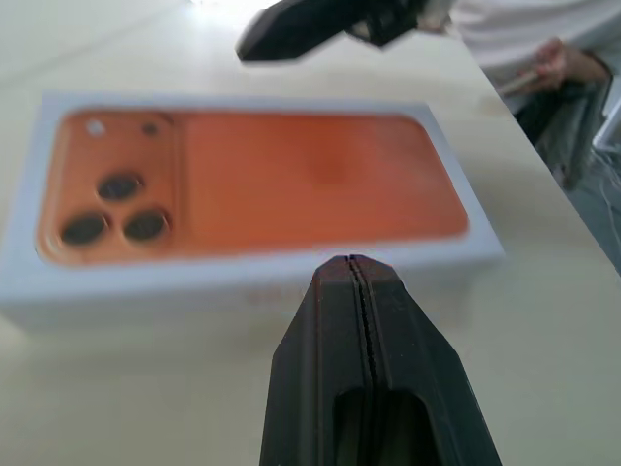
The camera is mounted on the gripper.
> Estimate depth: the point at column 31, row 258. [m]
0.134 m
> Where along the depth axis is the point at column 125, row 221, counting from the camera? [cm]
14.3 cm
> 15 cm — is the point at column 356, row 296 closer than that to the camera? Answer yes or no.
yes
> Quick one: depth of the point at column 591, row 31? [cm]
80.0 cm
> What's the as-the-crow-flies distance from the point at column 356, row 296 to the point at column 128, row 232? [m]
0.102 m
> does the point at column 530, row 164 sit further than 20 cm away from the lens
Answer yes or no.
yes
